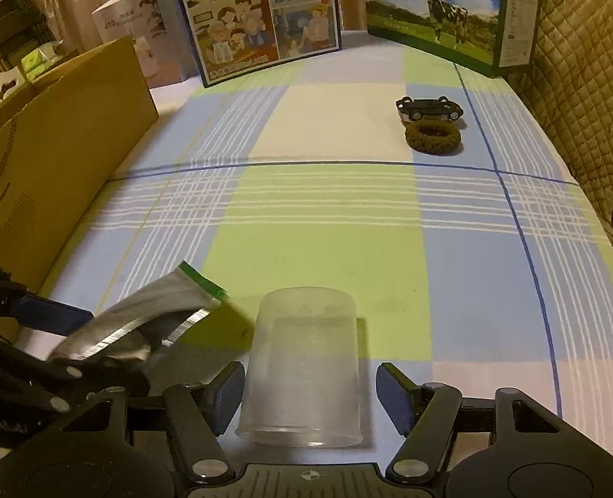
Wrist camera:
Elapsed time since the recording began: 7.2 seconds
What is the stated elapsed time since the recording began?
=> The stated elapsed time is 7.2 seconds.
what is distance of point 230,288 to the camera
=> About 0.214 metres.
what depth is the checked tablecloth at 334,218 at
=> About 0.244 metres.
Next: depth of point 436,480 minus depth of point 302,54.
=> About -0.423 metres.
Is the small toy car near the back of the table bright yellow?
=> No, the toy car is black.
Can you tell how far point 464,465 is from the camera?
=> About 0.050 metres.
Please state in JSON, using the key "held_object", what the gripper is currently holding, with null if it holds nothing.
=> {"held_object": null}
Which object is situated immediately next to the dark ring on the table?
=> The toy car
